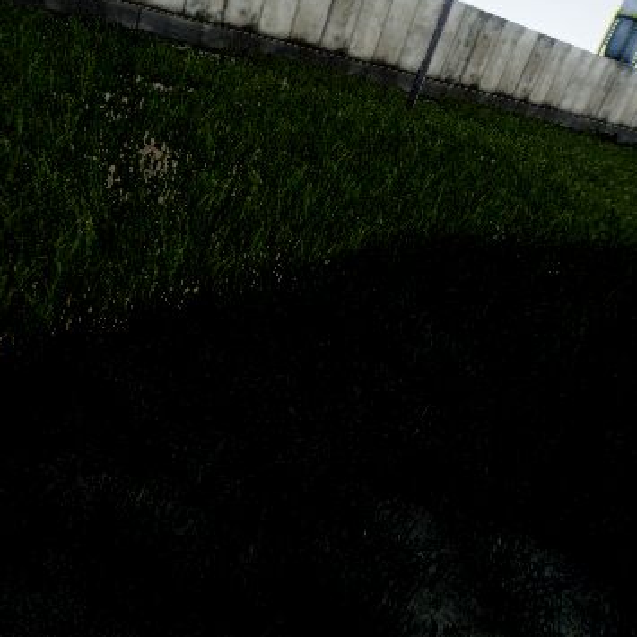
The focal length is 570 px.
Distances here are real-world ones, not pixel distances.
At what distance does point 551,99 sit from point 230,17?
17.4 m

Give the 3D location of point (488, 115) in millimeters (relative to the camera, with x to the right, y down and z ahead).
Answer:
(6603, -7947, 21690)

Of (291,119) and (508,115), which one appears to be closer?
(291,119)

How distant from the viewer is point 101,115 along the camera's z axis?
25.6 feet

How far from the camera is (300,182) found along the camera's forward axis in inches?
291

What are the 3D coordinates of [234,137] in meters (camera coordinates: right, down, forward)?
(-1.32, -2.85, 8.63)

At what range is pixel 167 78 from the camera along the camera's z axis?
436 inches

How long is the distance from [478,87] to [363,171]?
17.6m

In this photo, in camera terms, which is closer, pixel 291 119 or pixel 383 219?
pixel 383 219

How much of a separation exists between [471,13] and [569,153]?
7.78 metres

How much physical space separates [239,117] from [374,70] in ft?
41.1

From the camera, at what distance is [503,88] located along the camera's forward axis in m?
24.5

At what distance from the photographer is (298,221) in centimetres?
692

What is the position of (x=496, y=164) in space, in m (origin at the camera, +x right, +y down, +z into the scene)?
(4.25, -3.76, 13.57)

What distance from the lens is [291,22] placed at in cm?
1734

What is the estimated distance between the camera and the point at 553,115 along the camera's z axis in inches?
1082

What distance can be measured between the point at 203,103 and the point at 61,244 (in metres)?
5.94

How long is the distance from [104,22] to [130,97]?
244 inches

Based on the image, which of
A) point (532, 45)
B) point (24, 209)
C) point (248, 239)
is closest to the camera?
point (24, 209)

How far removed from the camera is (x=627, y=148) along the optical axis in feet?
87.3

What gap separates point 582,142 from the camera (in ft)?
76.0

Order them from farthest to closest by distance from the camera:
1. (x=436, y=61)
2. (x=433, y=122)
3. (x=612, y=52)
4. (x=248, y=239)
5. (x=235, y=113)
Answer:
(x=612, y=52), (x=436, y=61), (x=433, y=122), (x=235, y=113), (x=248, y=239)

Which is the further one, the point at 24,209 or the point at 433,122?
the point at 433,122
